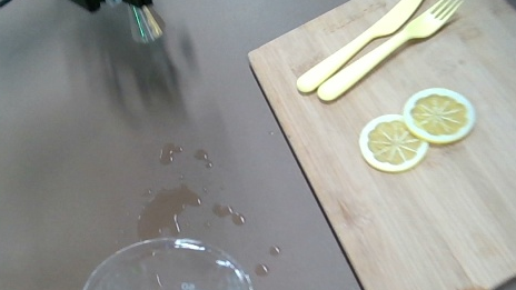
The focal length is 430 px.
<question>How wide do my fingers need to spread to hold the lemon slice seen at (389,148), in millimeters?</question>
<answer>58 mm.</answer>
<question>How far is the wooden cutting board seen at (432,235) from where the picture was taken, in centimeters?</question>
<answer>35 cm.</answer>
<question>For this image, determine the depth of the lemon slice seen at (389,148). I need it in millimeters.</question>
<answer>387 mm.</answer>
